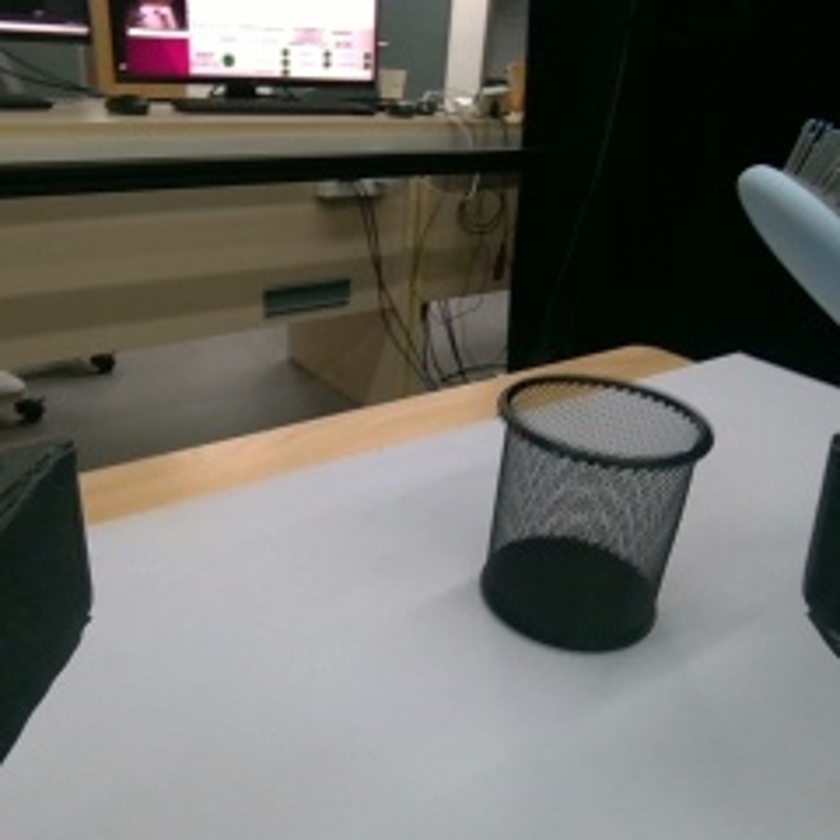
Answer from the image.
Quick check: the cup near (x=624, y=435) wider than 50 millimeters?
yes
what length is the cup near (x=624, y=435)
approx. 123 millimeters
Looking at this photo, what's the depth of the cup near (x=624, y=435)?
approx. 354 millimeters
